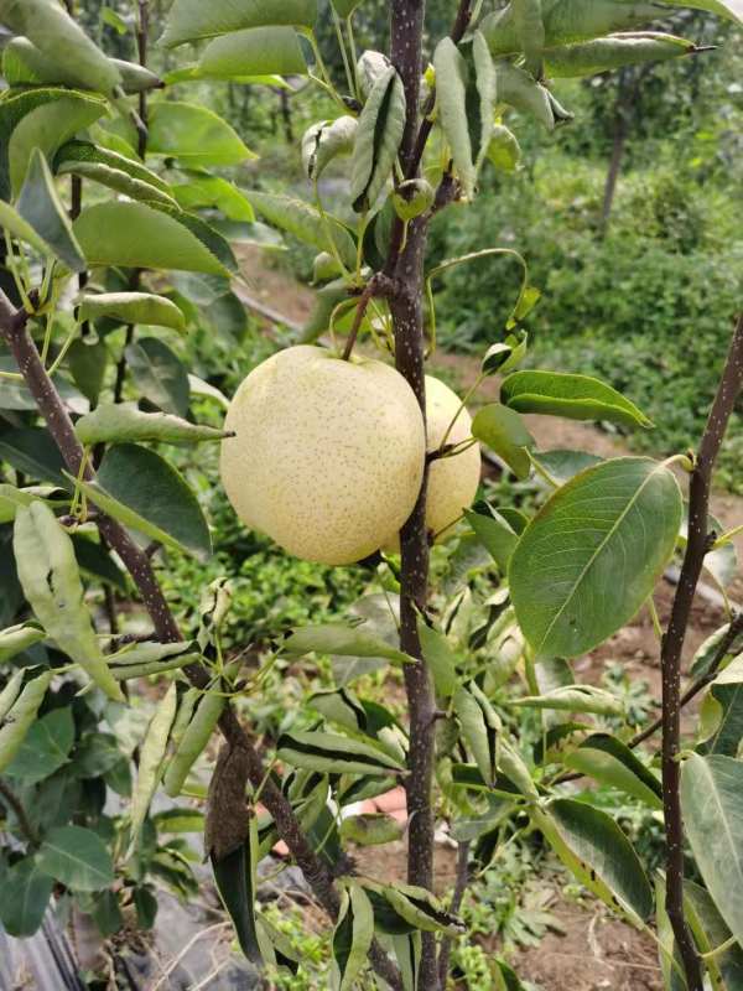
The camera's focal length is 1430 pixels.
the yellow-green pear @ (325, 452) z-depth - 61.4 cm
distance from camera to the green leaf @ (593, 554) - 57.1 cm
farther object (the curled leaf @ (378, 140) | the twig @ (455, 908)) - the twig
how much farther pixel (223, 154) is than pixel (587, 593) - 31.6 cm
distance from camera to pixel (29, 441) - 82.8 cm
